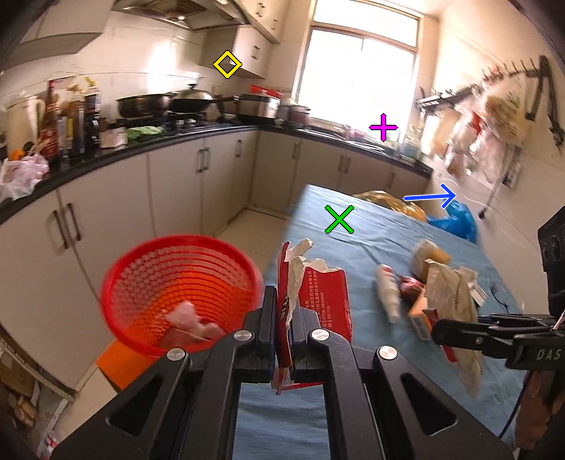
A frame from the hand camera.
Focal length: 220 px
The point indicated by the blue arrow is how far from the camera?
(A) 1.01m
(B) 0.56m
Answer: (A) 1.01m
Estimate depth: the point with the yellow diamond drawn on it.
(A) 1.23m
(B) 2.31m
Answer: (A) 1.23m
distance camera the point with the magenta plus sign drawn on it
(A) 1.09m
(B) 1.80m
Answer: (B) 1.80m
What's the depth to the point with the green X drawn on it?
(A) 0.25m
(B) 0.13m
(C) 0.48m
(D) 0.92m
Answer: (C) 0.48m
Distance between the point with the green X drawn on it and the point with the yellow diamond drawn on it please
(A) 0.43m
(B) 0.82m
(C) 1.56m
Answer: (C) 1.56m
